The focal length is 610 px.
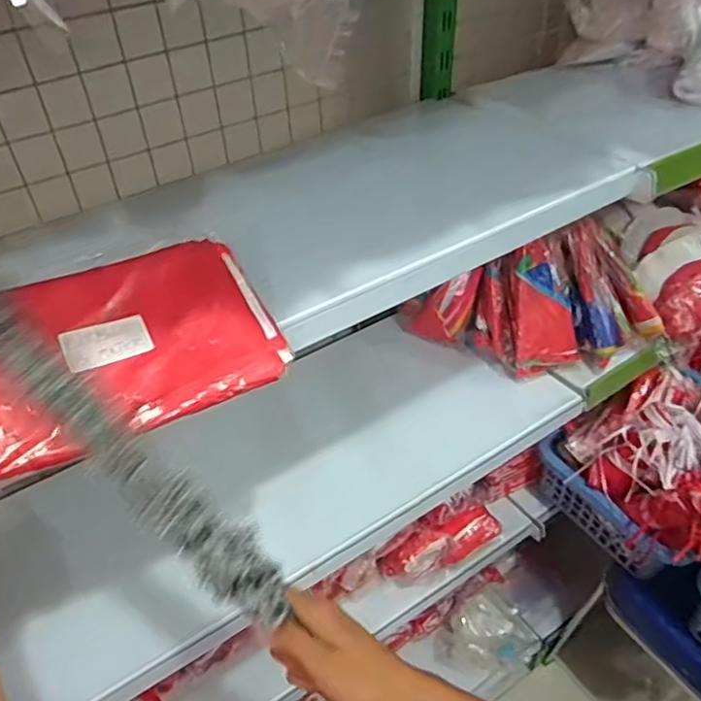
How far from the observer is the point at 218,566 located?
1.340 ft

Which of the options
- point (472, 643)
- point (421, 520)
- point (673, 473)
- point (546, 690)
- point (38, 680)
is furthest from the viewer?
point (546, 690)

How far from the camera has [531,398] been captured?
92.9 centimetres

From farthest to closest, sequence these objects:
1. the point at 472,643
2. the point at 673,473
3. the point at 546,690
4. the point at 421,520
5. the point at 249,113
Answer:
the point at 546,690
the point at 472,643
the point at 421,520
the point at 673,473
the point at 249,113

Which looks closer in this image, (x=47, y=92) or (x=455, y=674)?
(x=47, y=92)

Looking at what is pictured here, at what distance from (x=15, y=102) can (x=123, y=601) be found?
0.58 m

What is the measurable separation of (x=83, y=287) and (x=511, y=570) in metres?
1.22

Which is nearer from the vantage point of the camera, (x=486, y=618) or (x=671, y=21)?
(x=671, y=21)

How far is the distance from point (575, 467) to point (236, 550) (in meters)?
0.81

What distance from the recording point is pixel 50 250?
0.62 meters

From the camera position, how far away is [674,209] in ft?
3.53

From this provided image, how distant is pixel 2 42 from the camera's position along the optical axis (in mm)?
615

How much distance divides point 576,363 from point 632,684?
0.82 m

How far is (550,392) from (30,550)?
76.5 centimetres

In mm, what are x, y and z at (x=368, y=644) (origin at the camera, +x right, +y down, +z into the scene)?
(13, 206, 416)

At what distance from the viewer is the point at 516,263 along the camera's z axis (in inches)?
35.74

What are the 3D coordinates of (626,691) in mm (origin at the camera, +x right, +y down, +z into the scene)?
(596, 738, 1298)

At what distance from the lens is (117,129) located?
2.381 ft

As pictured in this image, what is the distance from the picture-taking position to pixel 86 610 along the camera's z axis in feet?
2.33

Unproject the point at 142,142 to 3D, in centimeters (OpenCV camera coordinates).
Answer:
(-25.5, -25.3, 74.8)

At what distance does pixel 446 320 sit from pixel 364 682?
2.141 ft

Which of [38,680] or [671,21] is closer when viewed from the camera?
[38,680]

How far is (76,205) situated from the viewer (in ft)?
2.42
